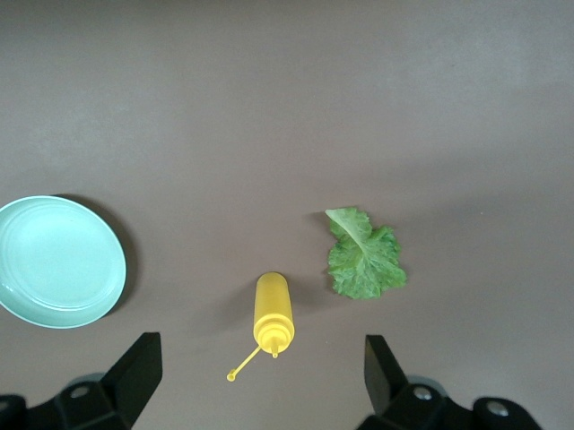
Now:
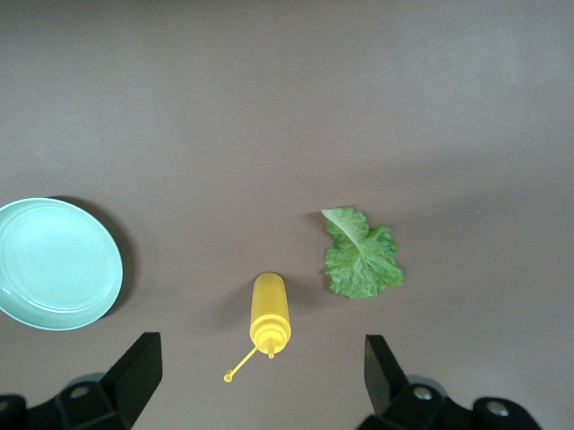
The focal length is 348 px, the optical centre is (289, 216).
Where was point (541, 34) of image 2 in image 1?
[545, 36]
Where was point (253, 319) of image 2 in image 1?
[256, 318]
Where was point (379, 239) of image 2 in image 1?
[382, 240]
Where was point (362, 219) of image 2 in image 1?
[366, 219]
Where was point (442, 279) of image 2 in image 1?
[445, 280]
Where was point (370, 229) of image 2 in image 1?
[374, 230]
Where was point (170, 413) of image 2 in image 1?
[172, 412]
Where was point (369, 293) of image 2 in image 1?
[372, 293]
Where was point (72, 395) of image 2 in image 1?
on the gripper
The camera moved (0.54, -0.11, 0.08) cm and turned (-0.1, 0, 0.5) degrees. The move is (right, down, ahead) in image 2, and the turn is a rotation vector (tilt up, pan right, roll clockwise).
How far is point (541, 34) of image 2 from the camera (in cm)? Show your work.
Same point in image 1: (545, 36)
Lens distortion: small
With the camera's turn undone = (545, 36) rotated by (0.1, 0, -0.5) degrees = (544, 33)
Disparity in x = 544 - 541 = 3 px, too small to triangulate
Depth: about 47.2 cm
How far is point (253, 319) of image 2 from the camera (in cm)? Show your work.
Same point in image 1: (256, 318)
Lens distortion: small
With the camera's turn undone = (256, 318) rotated by (0.1, 0, -0.5) degrees = (257, 318)
Disparity in x = 257 - 253 = 4 px, too small to triangulate
Depth: about 41.4 cm
